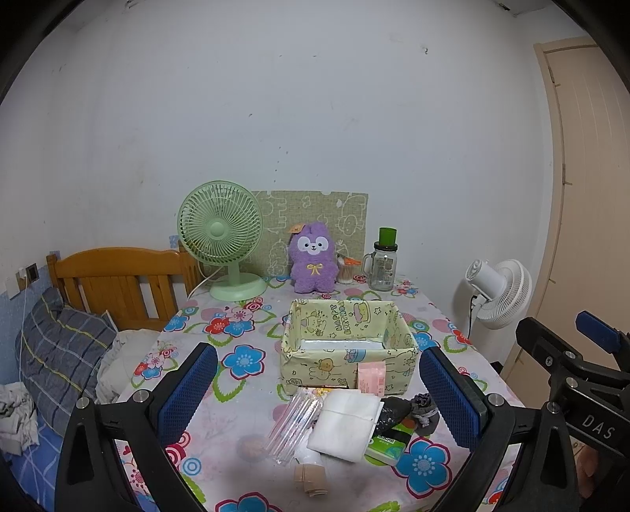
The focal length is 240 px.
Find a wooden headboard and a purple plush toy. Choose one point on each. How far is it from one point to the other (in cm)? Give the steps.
Wooden headboard: pixel (117, 288), depth ≈ 72.0 cm
Purple plush toy: pixel (311, 247), depth ≈ 69.0 cm
Offset across the image ≈ 79.2 cm
Depth offset = 72.0 − 69.0 = 3.0 cm
Straight-line distance = √(offset across the image² + depth offset²) = √(79.2² + 3.0²) = 79.3 cm
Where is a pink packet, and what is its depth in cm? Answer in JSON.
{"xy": [370, 372], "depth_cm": 30.4}
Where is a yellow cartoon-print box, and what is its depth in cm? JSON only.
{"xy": [329, 320], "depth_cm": 44.8}
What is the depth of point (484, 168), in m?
0.724
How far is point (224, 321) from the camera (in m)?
0.532
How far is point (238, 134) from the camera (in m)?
0.630
